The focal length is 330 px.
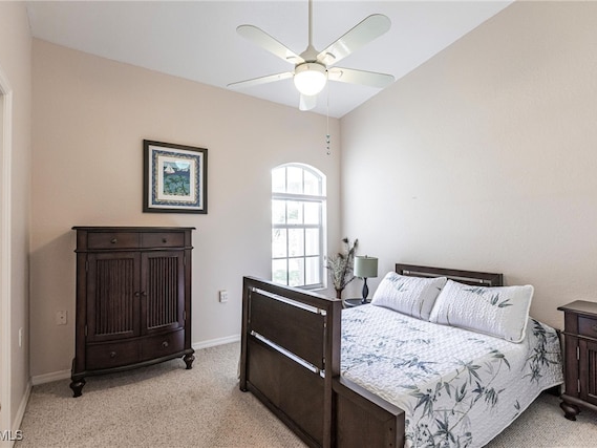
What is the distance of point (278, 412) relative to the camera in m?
2.29

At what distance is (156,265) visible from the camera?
2.91 m

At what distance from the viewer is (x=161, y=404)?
2.47 metres

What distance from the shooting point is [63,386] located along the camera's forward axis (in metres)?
2.71

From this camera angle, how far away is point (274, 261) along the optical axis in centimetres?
430

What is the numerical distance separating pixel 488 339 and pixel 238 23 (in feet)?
10.6

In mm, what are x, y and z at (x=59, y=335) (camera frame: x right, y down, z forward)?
(-2133, 991, 2862)

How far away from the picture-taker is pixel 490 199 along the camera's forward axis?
10.5ft

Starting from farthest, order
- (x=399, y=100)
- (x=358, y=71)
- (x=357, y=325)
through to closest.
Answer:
(x=399, y=100), (x=357, y=325), (x=358, y=71)

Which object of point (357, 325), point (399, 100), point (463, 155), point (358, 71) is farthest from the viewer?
point (399, 100)

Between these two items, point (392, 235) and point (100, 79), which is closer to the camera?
point (100, 79)

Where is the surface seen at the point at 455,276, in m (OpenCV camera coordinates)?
(1.58, 0.53, 3.39)

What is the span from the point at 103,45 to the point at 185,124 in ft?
3.21

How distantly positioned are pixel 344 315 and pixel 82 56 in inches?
135

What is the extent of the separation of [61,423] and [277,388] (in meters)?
1.50

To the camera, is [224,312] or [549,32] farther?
[224,312]

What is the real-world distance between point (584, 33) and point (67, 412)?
483 centimetres

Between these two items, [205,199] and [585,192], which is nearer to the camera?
[585,192]

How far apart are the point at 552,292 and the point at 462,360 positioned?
1.35 m

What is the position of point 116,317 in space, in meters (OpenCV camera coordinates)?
(-1.52, 0.78, 2.71)

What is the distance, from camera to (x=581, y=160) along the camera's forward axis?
105 inches

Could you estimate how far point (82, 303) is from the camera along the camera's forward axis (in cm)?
258

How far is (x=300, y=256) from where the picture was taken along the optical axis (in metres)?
4.55
